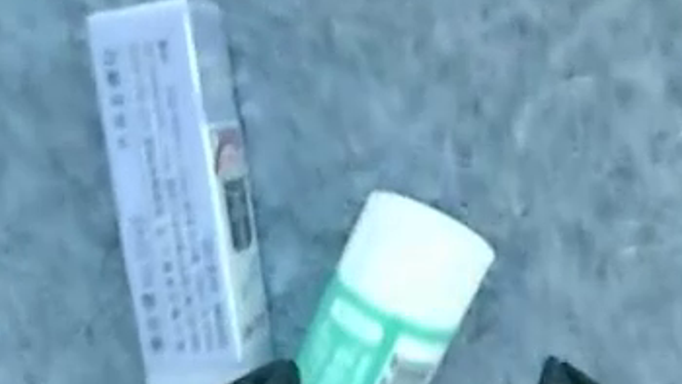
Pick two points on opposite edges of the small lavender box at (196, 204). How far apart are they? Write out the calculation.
Actual size ≈ 2.2 cm
Edges: (118, 217), (255, 195)
Size in the image = √((255 - 118)² + (217 - 195)²) = 139 px
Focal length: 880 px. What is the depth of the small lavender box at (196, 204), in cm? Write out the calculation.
Distance = focal length · actual size / size in the image = 880 · 2.2 / 139 = 13.9 cm
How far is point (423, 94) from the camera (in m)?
0.135
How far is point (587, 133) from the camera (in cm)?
13.1
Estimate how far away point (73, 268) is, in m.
0.148
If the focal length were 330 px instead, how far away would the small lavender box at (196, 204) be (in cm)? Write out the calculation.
Distance = focal length · actual size / size in the image = 330 · 2.2 / 139 = 5.2 cm
